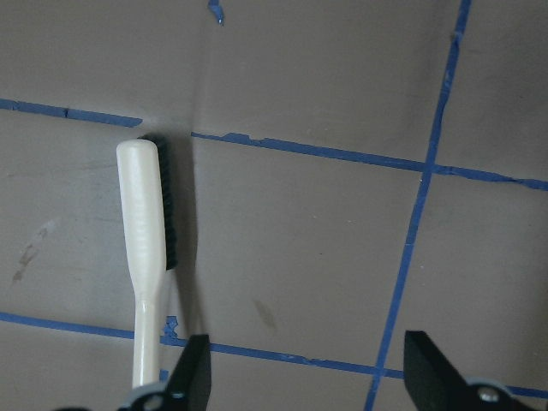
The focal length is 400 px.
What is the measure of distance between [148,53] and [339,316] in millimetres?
370

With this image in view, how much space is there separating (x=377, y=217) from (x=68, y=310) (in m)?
0.385

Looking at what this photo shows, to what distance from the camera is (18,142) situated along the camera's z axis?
44.6 centimetres

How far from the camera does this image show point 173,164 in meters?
0.450

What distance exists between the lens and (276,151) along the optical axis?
446mm

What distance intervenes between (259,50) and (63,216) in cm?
29.1

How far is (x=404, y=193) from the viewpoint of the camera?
45.3 cm

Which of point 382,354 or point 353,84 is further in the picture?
point 382,354

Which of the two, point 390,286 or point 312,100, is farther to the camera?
point 390,286

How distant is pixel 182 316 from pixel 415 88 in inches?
14.78

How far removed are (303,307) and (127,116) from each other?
0.300 meters

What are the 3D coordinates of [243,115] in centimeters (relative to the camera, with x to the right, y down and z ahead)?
(-3.6, -10.0, 44.0)

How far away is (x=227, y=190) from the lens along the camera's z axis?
1.493ft

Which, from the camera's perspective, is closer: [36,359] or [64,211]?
[64,211]

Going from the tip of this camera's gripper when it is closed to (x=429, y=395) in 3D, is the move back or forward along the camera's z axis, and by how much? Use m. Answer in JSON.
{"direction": "back", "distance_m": 0.036}

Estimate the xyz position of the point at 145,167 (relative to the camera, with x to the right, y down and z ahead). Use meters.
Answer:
(-0.130, -0.038, 0.400)

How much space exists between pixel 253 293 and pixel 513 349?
1.072 ft

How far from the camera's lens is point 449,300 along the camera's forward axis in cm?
47.5

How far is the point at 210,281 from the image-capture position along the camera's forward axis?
1.557 feet

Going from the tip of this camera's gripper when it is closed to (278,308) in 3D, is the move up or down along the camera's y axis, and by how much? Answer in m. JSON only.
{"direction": "down", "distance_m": 0.067}

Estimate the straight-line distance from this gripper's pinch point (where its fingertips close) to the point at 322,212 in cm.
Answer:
30.5

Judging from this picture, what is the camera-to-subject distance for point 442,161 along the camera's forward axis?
0.446 metres

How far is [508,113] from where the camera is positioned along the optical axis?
43.6cm

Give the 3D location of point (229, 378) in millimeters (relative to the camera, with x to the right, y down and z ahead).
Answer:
(-57, 215, 496)

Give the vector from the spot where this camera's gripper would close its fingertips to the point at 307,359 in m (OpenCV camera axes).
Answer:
(0.028, 0.131, 0.330)
